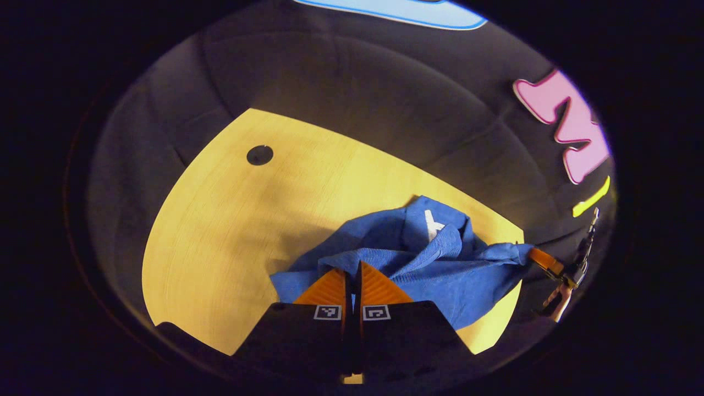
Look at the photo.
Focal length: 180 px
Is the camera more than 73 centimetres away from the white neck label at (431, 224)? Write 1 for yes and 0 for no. 0
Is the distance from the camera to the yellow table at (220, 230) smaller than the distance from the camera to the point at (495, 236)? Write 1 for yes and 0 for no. 1
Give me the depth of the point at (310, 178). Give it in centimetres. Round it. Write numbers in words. thirty-four centimetres
